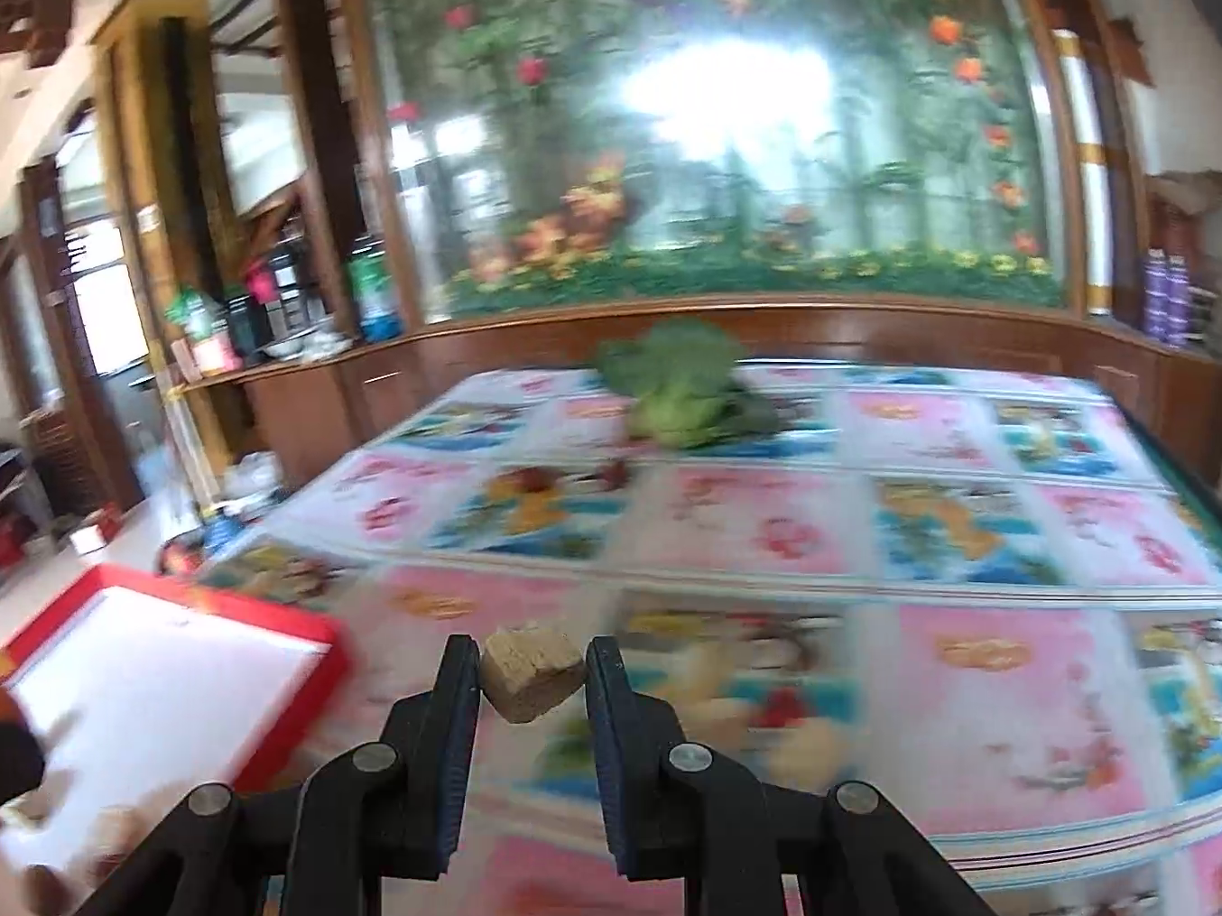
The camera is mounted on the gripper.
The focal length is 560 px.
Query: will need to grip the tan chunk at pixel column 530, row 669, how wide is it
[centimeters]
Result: 2.1 cm
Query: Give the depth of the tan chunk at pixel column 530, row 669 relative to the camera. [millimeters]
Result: 107 mm
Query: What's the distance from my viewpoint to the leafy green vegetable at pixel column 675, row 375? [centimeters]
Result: 41.4 cm
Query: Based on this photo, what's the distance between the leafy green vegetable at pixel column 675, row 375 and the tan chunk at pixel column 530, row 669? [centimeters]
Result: 35.3 cm
